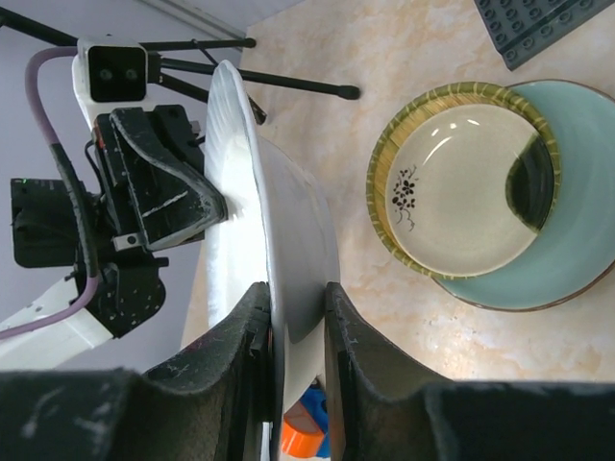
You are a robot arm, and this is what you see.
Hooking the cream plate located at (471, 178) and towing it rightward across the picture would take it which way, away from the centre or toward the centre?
away from the centre
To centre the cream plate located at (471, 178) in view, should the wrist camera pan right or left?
right
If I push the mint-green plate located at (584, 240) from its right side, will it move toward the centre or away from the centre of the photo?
toward the centre
